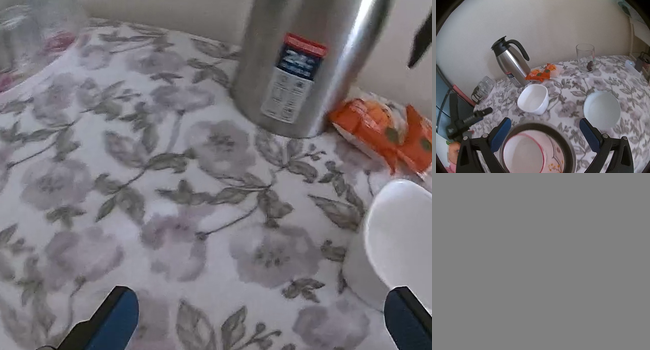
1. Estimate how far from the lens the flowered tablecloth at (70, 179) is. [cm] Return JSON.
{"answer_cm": 26.5}
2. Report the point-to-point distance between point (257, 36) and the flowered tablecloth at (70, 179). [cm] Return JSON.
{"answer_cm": 21.4}
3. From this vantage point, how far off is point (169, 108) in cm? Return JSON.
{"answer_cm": 32.7}
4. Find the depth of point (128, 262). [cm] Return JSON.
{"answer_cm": 23.0}
